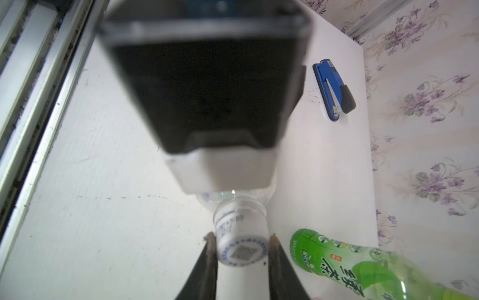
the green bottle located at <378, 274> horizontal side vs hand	right
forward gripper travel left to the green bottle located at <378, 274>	5.7 cm
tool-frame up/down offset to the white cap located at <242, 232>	up 1.2 cm
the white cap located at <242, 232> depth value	8.8 cm
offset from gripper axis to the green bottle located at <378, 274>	right 16.5 cm, then down 12.9 cm
